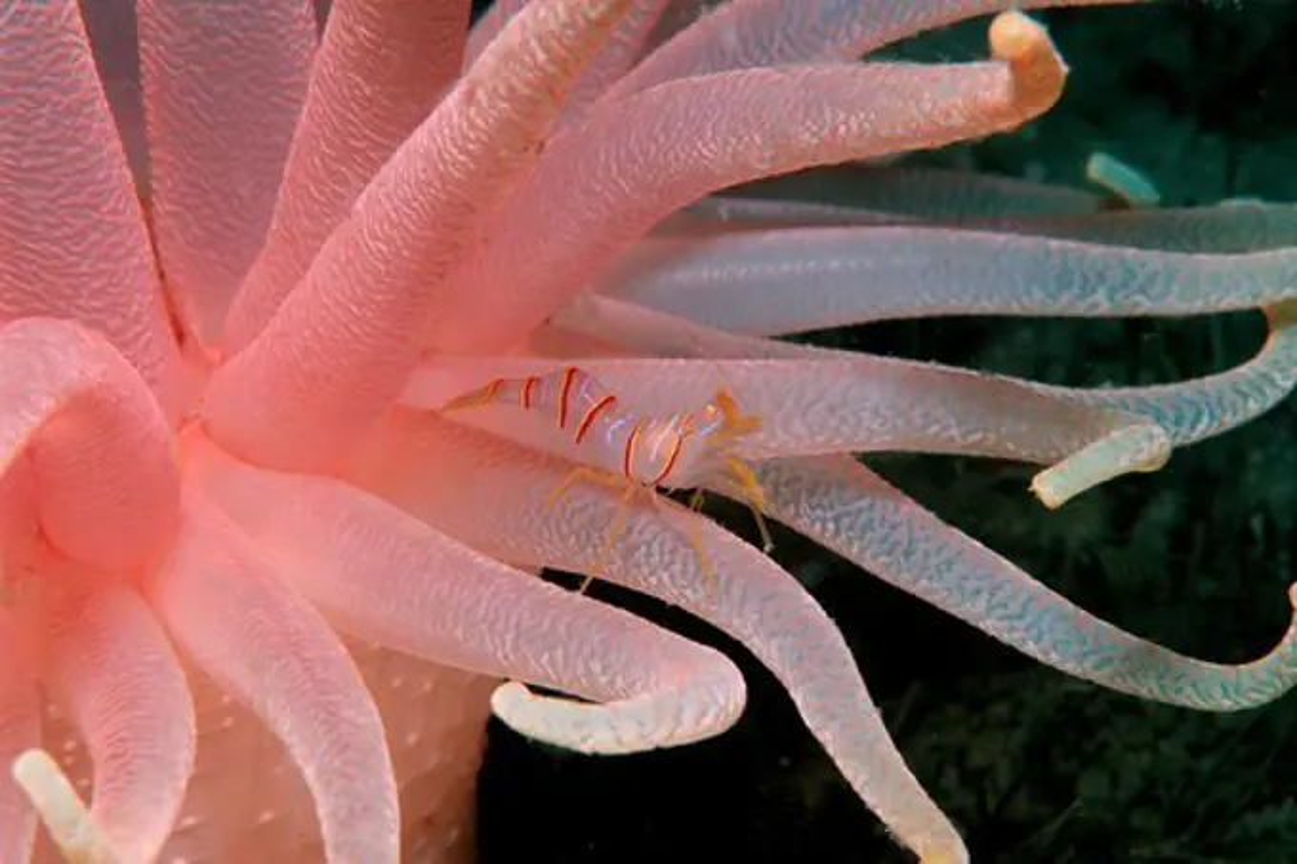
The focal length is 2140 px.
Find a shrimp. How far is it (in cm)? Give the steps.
Pixel: (632, 447)
Opposite edges: (456, 397), (761, 493)
Apparent size = sqrt((761 - 456)**2 + (493 - 397)**2) = 320 px
True size ~ 2.7 cm
Depth = focal length * true size / apparent size = 2140 * 2.7 / 320 = 18.1 cm
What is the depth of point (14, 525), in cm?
17.4
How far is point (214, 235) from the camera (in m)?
0.194
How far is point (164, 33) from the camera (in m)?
0.188
